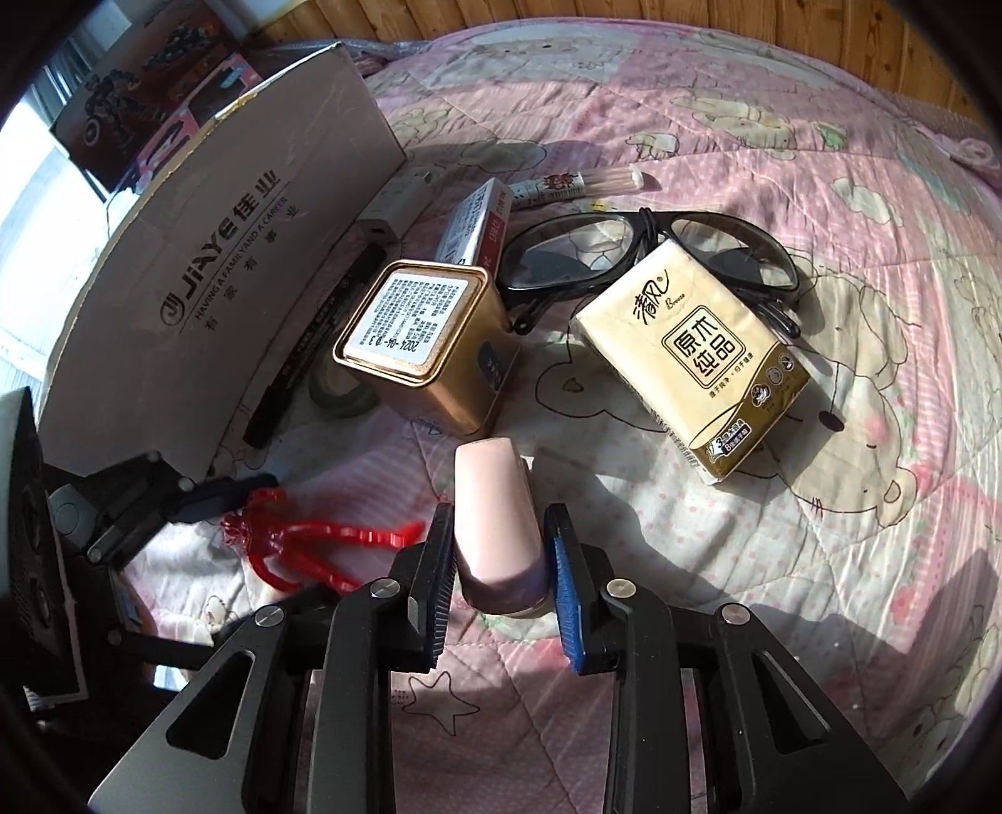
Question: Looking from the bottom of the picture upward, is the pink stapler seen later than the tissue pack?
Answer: no

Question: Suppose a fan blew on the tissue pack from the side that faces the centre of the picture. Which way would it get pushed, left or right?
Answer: right

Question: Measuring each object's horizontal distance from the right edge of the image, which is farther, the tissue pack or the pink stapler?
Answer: the pink stapler

